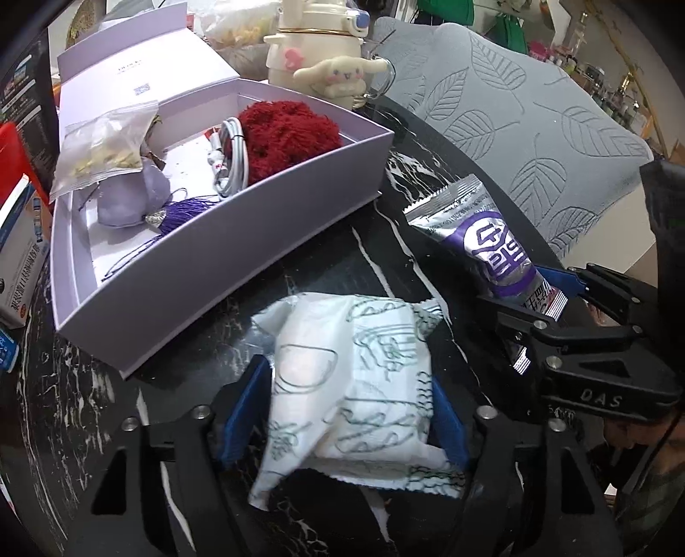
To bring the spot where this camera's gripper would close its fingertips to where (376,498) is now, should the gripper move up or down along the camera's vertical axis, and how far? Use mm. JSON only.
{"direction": "down", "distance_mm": 63}

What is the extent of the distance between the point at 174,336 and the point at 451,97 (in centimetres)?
51.6

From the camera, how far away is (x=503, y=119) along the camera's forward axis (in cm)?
29.3

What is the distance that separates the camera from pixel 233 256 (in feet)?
0.405

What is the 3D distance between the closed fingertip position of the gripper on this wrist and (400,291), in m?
0.056

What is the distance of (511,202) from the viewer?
24.3 cm

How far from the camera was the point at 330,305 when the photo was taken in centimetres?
10.5

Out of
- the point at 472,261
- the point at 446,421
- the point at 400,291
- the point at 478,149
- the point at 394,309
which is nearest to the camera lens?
the point at 446,421

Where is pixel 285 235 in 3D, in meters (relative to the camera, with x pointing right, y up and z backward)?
(-0.032, 0.031, -0.145)

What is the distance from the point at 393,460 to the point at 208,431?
0.206 ft

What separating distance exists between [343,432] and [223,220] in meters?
0.097

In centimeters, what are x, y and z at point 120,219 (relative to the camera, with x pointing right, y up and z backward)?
(-15.9, 5.1, -13.4)

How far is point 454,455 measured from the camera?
0.223 feet

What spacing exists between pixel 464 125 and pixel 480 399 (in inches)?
16.74

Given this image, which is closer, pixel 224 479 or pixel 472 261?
pixel 224 479

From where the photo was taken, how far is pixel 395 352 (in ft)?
0.313

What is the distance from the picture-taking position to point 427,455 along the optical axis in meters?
0.077

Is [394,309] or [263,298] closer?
[394,309]

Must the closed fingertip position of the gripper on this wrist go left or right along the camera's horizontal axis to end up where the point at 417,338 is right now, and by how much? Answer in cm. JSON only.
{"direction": "right", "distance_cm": 3.0}

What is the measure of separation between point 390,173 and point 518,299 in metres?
0.159

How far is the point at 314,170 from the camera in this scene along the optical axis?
12.6cm

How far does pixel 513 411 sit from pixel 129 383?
0.733 ft

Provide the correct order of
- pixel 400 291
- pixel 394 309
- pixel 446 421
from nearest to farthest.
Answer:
pixel 446 421 < pixel 394 309 < pixel 400 291

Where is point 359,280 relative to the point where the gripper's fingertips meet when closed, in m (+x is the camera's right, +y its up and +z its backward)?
(0.011, 0.040, -0.026)

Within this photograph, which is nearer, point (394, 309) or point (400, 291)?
point (394, 309)

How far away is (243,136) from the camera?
0.147 m

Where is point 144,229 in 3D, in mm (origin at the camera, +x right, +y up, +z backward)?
(-147, 45, -152)
